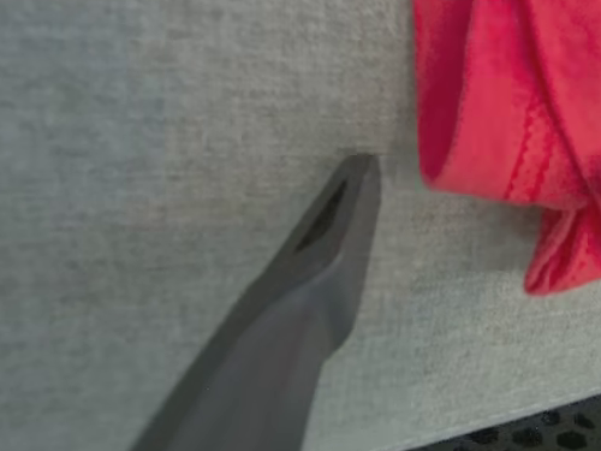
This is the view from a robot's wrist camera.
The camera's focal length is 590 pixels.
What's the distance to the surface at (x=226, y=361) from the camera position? That's 7.3 cm.
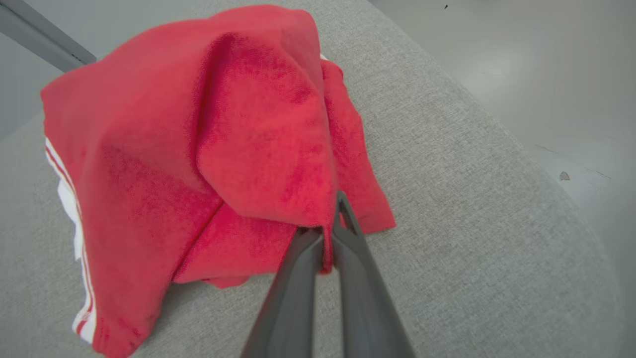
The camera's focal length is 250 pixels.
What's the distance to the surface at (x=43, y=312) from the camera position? That's 14.1 cm.
